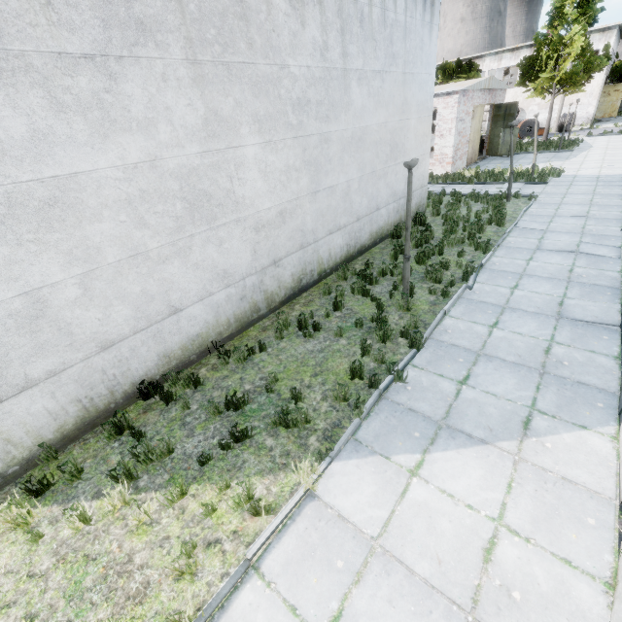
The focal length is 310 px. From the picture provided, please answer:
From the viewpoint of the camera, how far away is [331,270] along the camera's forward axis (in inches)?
389

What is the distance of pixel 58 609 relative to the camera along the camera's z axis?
3338 mm

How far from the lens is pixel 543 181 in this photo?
54.6ft

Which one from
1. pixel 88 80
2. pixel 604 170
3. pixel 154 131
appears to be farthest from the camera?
pixel 604 170

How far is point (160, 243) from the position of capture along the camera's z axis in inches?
220

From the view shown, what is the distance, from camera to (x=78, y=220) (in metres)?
4.59

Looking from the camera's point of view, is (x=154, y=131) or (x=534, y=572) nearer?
(x=534, y=572)

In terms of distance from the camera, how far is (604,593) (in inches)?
116

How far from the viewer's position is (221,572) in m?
3.45

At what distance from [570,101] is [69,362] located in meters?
57.9

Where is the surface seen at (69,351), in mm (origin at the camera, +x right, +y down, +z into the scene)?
(-3810, 636, 4906)

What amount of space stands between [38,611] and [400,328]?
22.3 ft

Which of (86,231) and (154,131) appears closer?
(86,231)

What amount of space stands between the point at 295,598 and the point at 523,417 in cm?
388

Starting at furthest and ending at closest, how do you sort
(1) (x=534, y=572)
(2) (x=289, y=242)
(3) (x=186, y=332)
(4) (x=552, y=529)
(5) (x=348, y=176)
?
1. (5) (x=348, y=176)
2. (2) (x=289, y=242)
3. (3) (x=186, y=332)
4. (4) (x=552, y=529)
5. (1) (x=534, y=572)

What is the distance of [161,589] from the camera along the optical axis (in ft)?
11.1

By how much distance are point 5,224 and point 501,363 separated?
790 centimetres

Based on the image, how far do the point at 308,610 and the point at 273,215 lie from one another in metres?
6.90

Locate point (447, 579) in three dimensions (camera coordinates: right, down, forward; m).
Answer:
(1.39, 2.74, 3.17)

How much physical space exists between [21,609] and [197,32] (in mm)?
8203

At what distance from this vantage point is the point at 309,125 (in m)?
7.64

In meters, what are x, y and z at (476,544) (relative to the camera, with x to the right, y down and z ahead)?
(1.81, 2.55, 3.40)

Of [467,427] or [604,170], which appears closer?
[467,427]
